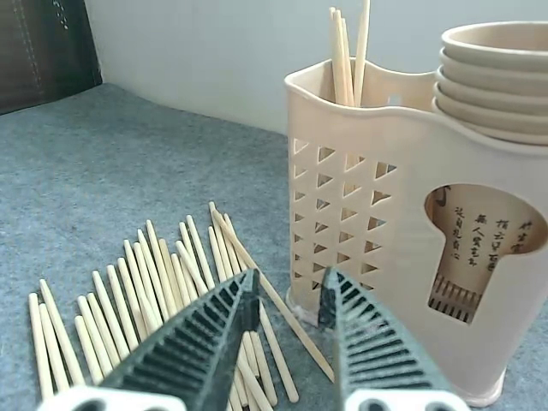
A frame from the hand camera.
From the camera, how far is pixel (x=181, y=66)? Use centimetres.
It's about 59.4 centimetres away.
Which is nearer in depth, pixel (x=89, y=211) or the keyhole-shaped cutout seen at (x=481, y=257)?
Pretty sure it's the keyhole-shaped cutout seen at (x=481, y=257).
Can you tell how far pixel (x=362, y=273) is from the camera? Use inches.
Its depth is about 8.7 inches.
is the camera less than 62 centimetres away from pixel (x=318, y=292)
yep
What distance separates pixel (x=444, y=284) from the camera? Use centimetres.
Close to 20.5 centimetres.
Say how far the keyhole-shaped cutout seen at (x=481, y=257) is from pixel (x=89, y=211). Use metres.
0.340 metres
